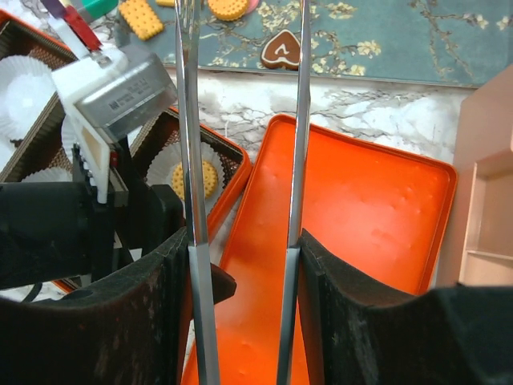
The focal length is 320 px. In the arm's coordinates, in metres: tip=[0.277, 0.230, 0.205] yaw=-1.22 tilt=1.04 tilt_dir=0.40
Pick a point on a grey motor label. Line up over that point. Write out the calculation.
Grey motor label: at (120, 92)
Going straight down, the gripper lands at: (269, 242)
Error right in the picture ≈ -0.054 m
Error up in the picture ≈ 0.065 m
Picture right, in the arm's axes = (cos(yaw), sin(yaw)) = (cos(-1.22), sin(-1.22)) = (0.344, -0.939)
Picture up, in the arm's axes = (-sin(yaw), cos(yaw)) = (0.939, 0.344)
Move = error right × picture right + error up × picture up = -0.054 × (0.344, -0.939) + 0.065 × (0.939, 0.344) = (0.042, 0.073) m
Goal = tip + move = (0.277, 0.230) + (0.042, 0.073) = (0.319, 0.303) m
Distance to move = √(0.042² + 0.073²) = 0.084 m
Lined up to begin with (within 0.02 m)? 0.084 ≥ 0.02, so no
